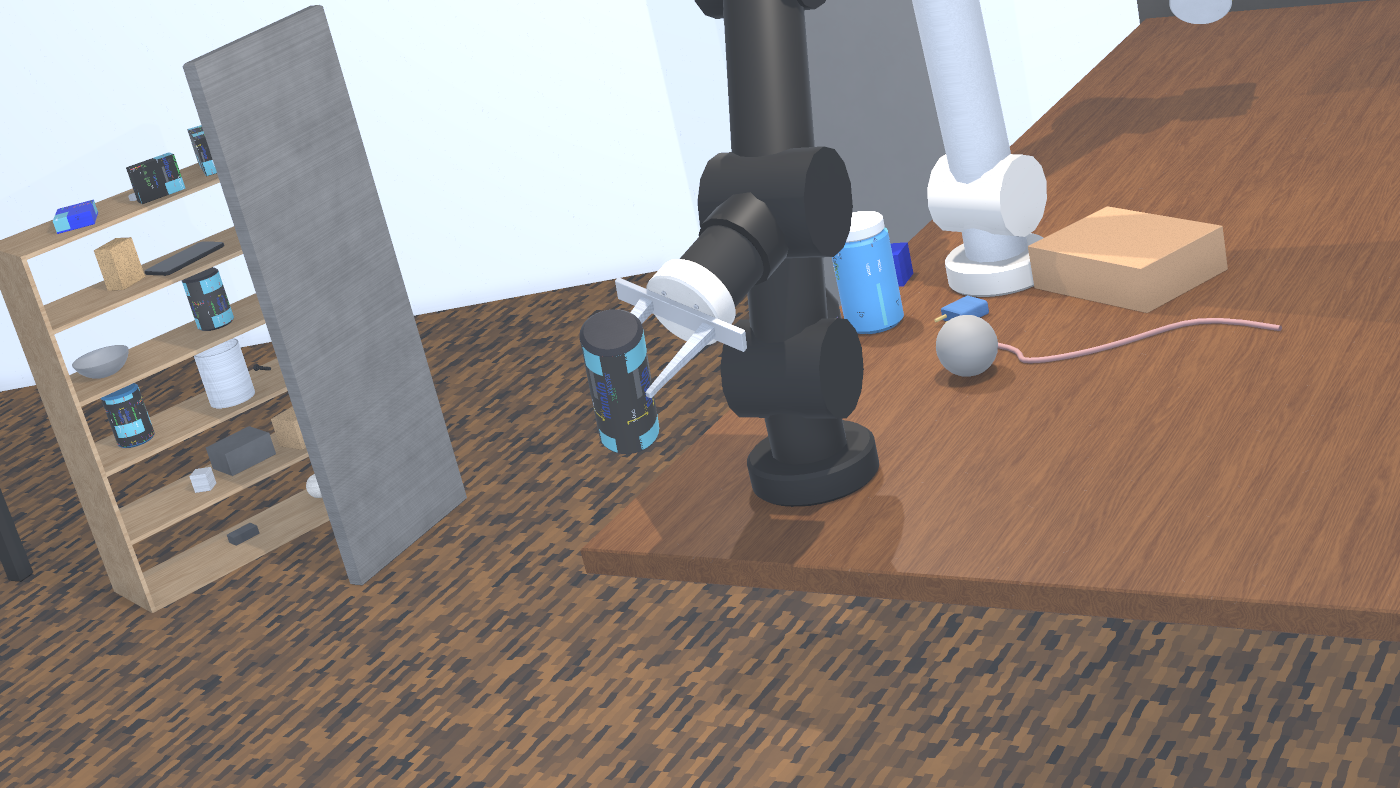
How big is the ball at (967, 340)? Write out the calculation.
Physical size: about 6.5 cm
Edges: (967, 315), (967, 376)
Size in pixels = 376 - 315 = 61 px
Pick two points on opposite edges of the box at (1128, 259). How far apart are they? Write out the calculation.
Physical size: about 21.2 cm
Edges: (1033, 243), (1217, 274)
Size in pixels = sqrt((1217 - 1033)^2 + (274 - 243)^2) = 187 px
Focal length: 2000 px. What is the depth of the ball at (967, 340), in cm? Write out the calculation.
Distance = focal length * physical size / size in pixels = 2000 * 6.5 / 61 = 213.1 cm
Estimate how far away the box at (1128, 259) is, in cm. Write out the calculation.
Distance = focal length * physical size / size in pixels = 2000 * 21.2 / 187 = 226.7 cm
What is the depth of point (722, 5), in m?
1.909
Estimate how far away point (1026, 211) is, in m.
2.349
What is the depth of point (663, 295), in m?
1.745
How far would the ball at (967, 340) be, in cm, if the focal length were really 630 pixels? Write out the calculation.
Distance = focal length * physical size / size in pixels = 630 * 6.5 / 61 = 67.1 cm
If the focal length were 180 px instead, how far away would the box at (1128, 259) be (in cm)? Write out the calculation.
Distance = focal length * physical size / size in pixels = 180 * 21.2 / 187 = 20.4 cm
